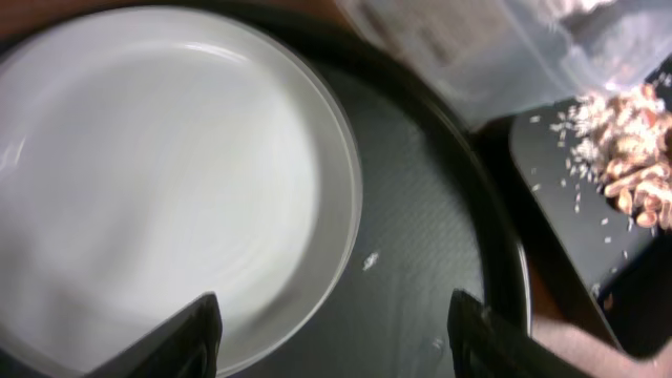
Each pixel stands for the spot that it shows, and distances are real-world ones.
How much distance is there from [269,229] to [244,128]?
0.199 ft

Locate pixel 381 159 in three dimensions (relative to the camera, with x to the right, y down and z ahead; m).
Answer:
(0.029, -0.020, 0.221)

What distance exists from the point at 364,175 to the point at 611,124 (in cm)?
21.0

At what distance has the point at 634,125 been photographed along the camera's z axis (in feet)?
0.873

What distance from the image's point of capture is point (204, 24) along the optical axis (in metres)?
0.179

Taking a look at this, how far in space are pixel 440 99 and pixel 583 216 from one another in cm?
15.6

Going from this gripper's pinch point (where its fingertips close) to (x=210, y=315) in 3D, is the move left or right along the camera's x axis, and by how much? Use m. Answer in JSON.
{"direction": "left", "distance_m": 0.032}

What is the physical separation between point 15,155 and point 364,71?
0.189m

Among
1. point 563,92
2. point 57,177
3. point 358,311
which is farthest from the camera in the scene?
point 358,311

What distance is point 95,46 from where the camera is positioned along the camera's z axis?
0.561 feet

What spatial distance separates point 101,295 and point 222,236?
66 millimetres

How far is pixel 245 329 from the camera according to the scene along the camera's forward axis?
188 millimetres

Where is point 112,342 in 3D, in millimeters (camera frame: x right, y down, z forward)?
(-111, 76, 168)

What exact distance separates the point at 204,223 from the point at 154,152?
0.153 feet

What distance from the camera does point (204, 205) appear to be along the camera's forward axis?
0.191 m

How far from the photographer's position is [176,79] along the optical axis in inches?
7.48

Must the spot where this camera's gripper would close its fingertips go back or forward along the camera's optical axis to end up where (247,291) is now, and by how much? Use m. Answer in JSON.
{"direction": "forward", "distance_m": 0.099}

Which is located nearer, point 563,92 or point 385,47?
point 563,92

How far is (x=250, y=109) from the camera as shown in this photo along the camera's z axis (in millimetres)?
200

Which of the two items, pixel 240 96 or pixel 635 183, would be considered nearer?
pixel 240 96

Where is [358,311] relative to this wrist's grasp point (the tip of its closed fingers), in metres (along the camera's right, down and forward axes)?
(0.015, 0.042, 0.118)

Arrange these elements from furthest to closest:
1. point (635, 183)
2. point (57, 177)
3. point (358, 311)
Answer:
point (635, 183), point (358, 311), point (57, 177)

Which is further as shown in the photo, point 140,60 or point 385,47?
point 385,47

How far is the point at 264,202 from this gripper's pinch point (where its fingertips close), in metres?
0.115

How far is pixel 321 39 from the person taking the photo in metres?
0.200

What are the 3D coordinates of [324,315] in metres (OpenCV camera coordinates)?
(-0.007, 0.077, 0.208)

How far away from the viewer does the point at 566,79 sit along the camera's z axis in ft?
0.460
